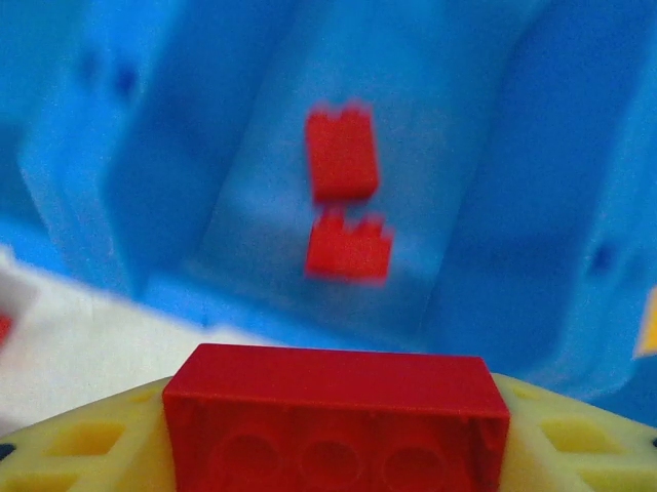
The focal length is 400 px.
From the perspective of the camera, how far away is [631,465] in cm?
5.7

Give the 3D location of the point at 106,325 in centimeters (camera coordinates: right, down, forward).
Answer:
(-11.3, 4.1, 20.9)

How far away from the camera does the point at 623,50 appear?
0.472 ft

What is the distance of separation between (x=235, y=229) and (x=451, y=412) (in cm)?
16.6

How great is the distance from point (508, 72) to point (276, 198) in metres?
0.149

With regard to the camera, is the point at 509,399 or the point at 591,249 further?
the point at 591,249

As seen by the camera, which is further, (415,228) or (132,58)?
(415,228)

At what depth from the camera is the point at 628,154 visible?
12.8 centimetres

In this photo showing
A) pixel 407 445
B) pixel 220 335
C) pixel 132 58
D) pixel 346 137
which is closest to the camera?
pixel 407 445

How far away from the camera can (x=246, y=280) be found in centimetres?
21.3

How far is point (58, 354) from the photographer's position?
0.676 feet

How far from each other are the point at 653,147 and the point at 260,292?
0.172 meters

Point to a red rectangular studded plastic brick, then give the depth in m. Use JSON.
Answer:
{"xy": [336, 411], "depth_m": 0.069}

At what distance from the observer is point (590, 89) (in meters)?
0.154

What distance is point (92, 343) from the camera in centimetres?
20.8

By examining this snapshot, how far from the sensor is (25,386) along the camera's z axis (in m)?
0.204

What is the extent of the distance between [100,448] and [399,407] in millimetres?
49

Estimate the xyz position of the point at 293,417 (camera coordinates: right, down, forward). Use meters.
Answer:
(-0.005, 0.030, 0.070)
